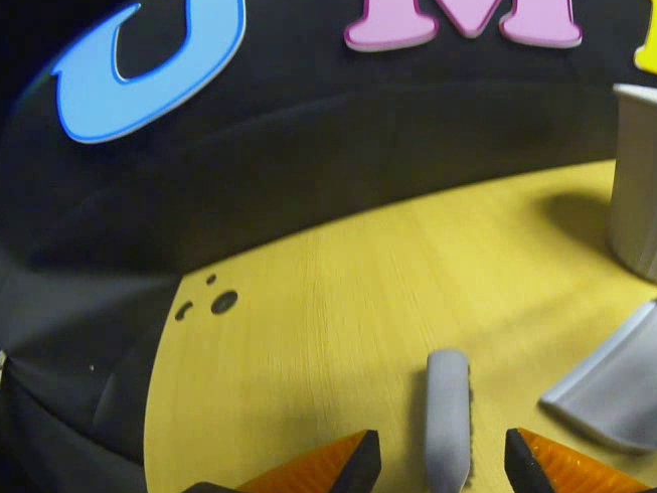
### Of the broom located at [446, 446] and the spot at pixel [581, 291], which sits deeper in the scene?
the spot at pixel [581, 291]

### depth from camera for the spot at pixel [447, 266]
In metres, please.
0.390 metres

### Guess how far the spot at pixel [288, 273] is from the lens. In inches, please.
19.1 inches

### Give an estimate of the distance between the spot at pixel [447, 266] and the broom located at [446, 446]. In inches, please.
10.6 inches

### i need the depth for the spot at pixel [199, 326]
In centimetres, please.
45.6 centimetres

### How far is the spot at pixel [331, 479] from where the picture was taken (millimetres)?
82 millimetres

